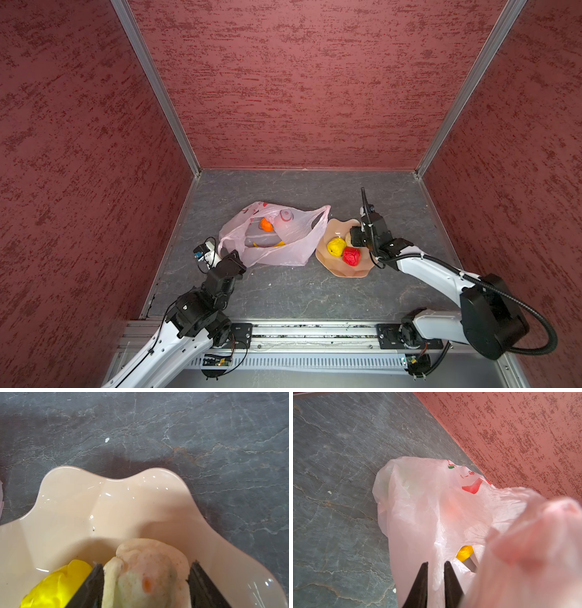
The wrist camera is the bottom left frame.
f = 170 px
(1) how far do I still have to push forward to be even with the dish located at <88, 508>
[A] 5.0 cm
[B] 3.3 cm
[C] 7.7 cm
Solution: [C]
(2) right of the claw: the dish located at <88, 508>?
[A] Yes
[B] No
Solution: [B]
